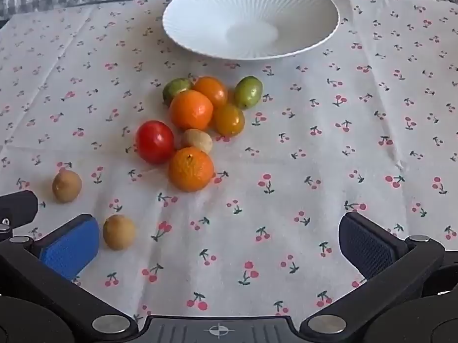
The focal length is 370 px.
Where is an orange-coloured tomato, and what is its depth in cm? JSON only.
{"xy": [229, 119], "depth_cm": 33.6}
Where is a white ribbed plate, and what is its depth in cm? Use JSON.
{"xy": [250, 17], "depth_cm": 48.3}
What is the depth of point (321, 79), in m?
0.393
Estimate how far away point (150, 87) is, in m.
0.405
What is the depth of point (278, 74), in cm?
40.8
